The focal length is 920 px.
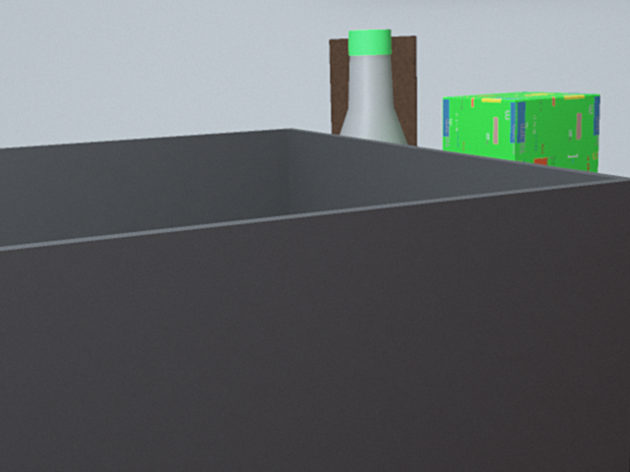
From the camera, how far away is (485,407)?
312 mm

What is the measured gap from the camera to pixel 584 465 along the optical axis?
33.6 cm

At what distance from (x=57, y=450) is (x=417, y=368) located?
11.5 centimetres

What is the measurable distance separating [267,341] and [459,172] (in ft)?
0.573

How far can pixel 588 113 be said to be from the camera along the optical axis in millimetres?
589

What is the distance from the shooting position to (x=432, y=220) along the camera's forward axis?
0.953 ft

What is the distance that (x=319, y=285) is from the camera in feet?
0.908

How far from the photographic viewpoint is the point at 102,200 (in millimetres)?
541

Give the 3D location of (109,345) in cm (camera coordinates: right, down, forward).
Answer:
(-5.6, 3.0, 25.2)

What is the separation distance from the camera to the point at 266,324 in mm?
271

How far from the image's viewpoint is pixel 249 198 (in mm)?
581

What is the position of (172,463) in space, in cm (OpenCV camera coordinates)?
(-4.1, 6.6, 26.6)

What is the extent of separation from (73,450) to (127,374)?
0.025 meters

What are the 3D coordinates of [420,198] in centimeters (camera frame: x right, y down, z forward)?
(5.1, -1.8, 44.8)

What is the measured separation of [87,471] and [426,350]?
0.112 metres

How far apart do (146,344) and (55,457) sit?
0.039 metres

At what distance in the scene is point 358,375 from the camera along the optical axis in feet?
0.945
